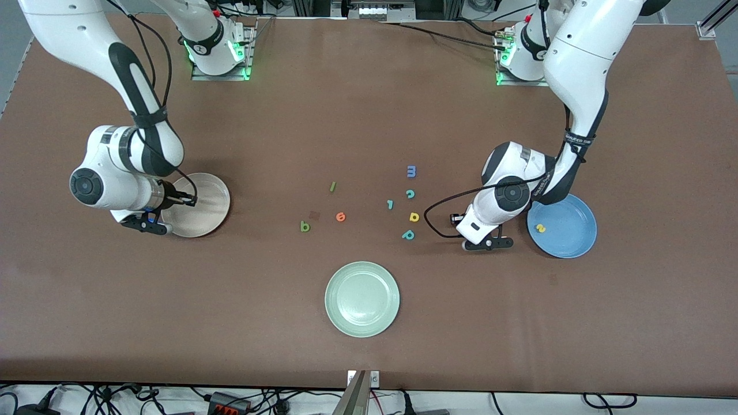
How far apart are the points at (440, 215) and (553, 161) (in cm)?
38.5
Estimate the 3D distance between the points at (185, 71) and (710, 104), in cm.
174.4
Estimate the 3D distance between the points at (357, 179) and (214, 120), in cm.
51.1
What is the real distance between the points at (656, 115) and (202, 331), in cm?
152.7
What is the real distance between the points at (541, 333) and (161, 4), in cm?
134.0
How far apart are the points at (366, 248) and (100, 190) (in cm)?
63.8
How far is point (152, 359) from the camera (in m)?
0.979
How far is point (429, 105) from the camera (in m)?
1.229
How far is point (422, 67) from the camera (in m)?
1.265
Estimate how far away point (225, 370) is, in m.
0.969
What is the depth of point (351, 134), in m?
1.198
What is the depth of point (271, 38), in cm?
131.6
